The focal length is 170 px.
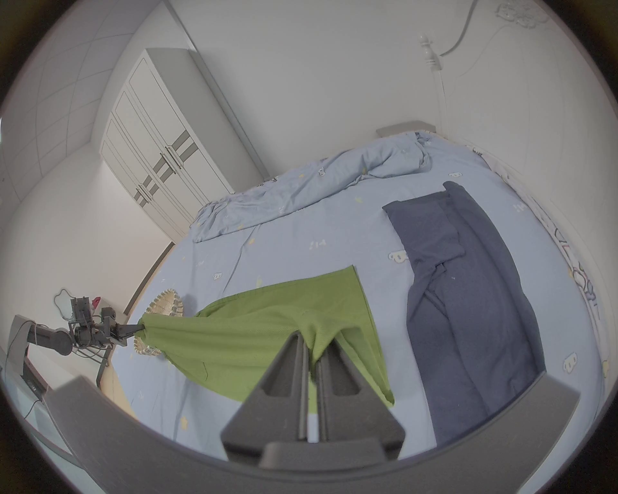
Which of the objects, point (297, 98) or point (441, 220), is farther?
point (297, 98)

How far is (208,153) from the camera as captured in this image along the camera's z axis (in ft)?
3.419

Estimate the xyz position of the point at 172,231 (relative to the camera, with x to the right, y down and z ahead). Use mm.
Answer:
(-1802, -215, 1816)

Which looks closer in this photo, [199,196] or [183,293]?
[183,293]

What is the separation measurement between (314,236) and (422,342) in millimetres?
386

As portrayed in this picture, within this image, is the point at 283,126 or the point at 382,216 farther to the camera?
the point at 283,126

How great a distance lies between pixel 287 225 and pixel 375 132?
124.4 cm

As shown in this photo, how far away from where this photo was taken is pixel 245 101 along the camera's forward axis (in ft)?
3.664

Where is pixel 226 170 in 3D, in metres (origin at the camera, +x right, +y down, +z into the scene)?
(-0.670, -0.622, 1.200)

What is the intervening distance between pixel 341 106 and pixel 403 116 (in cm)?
52.6

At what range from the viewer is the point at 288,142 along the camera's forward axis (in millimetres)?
1376

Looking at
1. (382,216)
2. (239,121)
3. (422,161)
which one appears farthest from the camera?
(239,121)

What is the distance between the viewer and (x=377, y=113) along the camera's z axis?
1.068 metres

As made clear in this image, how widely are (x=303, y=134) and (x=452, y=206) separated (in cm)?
137.7

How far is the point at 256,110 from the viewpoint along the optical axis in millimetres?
1178

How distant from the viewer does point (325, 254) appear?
1.440 feet

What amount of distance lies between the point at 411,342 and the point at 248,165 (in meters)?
1.733

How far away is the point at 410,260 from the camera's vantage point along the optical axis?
317mm

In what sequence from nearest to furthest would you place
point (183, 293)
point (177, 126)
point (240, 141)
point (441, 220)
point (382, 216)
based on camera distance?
point (441, 220) < point (382, 216) < point (183, 293) < point (177, 126) < point (240, 141)

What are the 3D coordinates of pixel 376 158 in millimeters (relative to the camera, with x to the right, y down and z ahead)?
(271, -357, 591)

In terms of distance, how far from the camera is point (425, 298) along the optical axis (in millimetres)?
256

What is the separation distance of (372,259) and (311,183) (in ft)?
1.446

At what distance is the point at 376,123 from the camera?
113.1 centimetres
